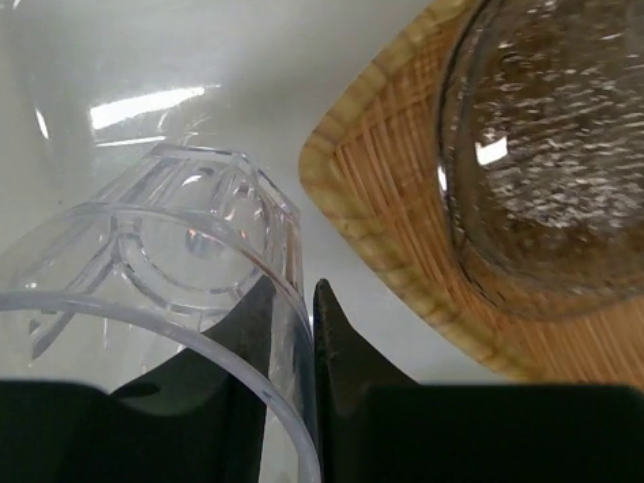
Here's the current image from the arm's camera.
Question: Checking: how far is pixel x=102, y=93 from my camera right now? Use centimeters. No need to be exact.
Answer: 20 cm.

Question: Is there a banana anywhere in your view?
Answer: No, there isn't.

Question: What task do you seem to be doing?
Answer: Picking up or placing a clear cup.

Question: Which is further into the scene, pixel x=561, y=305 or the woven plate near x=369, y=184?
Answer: Pixel x=561, y=305.

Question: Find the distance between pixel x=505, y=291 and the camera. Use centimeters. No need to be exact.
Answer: 23 cm.

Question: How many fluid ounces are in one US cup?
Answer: There are 8 fluid ounces in one US cup.

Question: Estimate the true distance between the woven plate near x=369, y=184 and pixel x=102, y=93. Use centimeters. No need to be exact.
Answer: 11 cm.

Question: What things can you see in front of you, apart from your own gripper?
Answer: A clear plastic cup, a woven tray, a round glass-like item and a pale surface.

